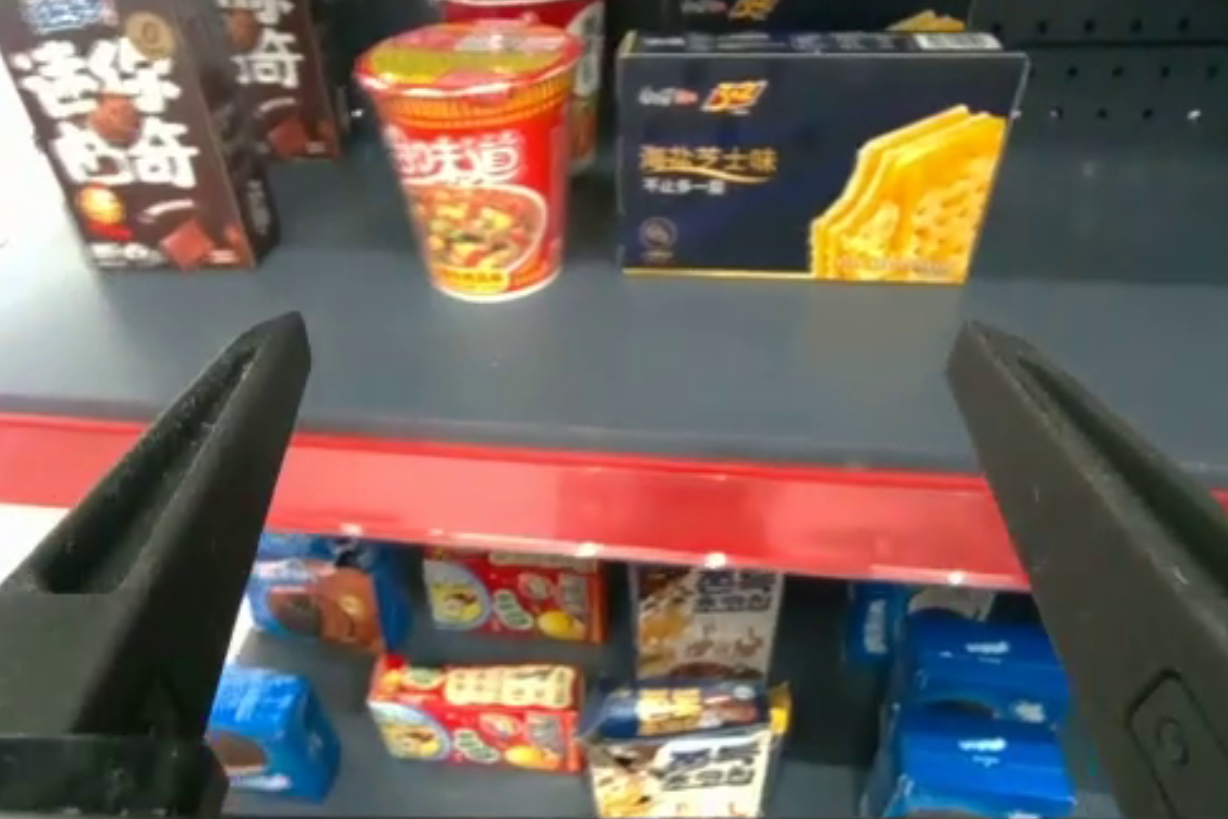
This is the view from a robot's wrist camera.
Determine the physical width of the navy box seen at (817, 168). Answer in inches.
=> 4.1 inches.
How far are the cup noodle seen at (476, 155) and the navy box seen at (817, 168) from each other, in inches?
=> 5.7 inches.
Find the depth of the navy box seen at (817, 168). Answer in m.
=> 0.349 metres.
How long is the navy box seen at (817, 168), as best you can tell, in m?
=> 0.158 metres.
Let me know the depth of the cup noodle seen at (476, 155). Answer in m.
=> 0.331 metres.
